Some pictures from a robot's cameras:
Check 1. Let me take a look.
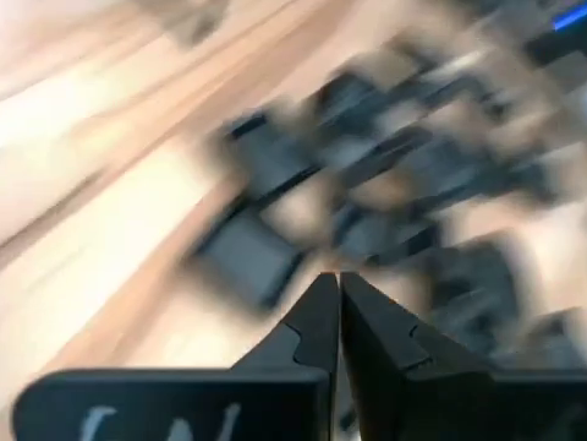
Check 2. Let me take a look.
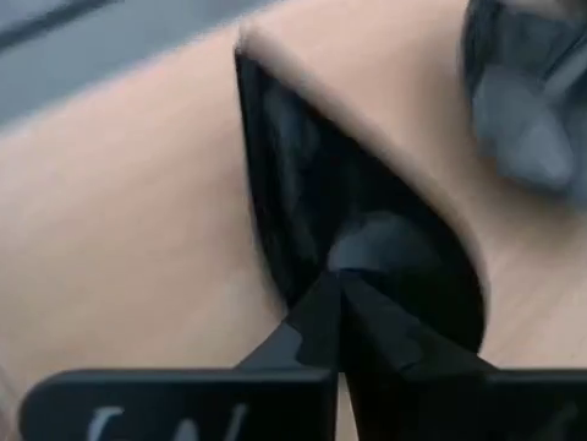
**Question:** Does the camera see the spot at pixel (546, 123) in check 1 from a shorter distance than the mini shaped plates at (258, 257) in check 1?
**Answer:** No

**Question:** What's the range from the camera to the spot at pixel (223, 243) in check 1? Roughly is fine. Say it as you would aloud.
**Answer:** Two hundred forty-three millimetres

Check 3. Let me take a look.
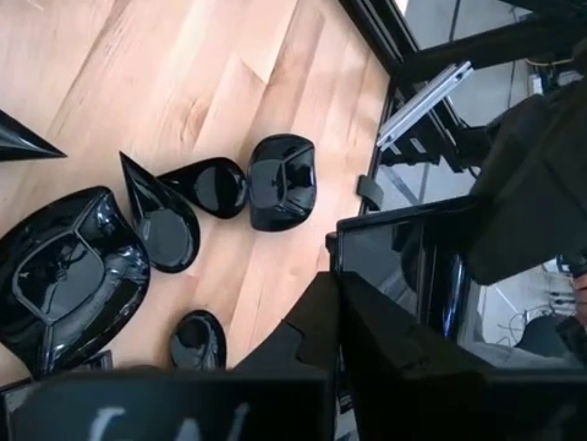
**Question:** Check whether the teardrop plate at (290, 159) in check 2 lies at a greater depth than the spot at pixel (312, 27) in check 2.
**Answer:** No

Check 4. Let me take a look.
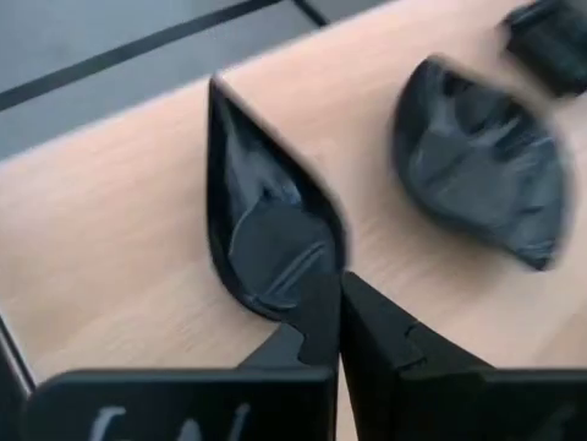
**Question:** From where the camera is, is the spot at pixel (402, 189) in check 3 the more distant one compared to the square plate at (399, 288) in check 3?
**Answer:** Yes

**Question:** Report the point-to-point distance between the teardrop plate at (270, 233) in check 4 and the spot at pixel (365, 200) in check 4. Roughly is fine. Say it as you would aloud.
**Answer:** Fifty-two millimetres

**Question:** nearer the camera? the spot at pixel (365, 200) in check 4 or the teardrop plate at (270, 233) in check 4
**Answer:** The teardrop plate at (270, 233) in check 4

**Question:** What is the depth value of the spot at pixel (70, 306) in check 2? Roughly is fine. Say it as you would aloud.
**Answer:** One hundred nine millimetres

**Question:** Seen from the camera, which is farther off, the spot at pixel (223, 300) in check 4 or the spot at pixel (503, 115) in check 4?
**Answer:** The spot at pixel (503, 115) in check 4

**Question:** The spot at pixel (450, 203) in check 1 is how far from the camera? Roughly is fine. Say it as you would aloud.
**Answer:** Three hundred forty-four millimetres

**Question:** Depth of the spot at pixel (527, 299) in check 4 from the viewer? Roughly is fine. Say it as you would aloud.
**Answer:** One hundred seventy-one millimetres

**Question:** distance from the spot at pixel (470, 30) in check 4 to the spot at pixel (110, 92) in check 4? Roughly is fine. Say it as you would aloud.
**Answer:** One thousand three hundred fifty-eight millimetres

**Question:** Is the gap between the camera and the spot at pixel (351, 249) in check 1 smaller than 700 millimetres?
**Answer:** Yes

